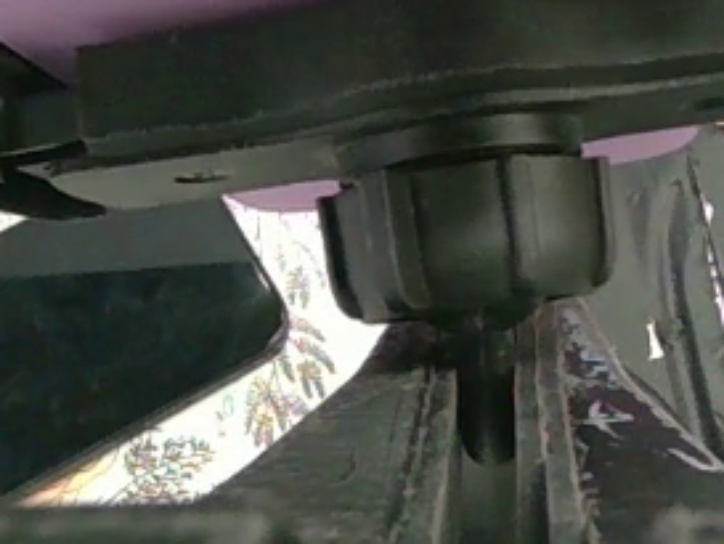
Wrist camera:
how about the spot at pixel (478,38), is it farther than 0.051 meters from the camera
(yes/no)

Yes.

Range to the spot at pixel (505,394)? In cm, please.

Maybe 11.2 centimeters.

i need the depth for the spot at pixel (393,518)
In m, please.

Its depth is about 0.076 meters.

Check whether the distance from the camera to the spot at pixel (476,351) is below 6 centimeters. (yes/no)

No.

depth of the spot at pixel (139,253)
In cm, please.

33.2 centimeters, roughly.

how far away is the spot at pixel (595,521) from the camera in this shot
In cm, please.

It's 7.3 centimeters away.

